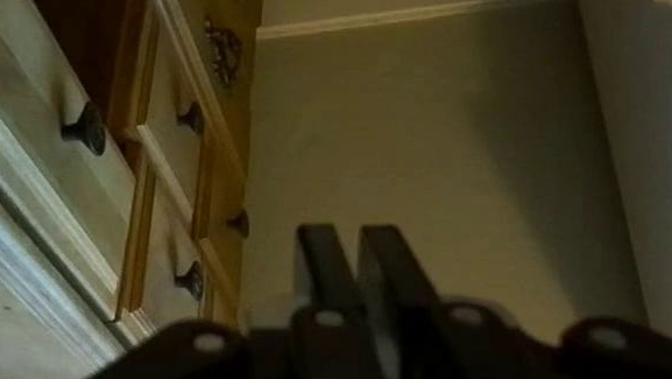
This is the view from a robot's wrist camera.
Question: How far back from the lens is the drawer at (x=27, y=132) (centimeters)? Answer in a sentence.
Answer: The depth is 42.1 cm.

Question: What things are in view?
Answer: Wooden drawers with dark knobs, a plain wall with pale trim, and a black gripper are in view.

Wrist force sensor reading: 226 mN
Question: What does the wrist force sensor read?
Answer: The wrist force sensor reads 226 mN.

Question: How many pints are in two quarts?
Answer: Four pints

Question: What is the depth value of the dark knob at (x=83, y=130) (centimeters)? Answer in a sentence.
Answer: The camera is 47.0 cm from the dark knob at (x=83, y=130).

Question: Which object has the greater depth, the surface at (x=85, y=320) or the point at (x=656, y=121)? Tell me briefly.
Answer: The point at (x=656, y=121), I'd say.

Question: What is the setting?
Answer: Indoors, beside a plain wall

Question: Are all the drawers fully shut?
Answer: No, at least one of the drawers is pulled open.

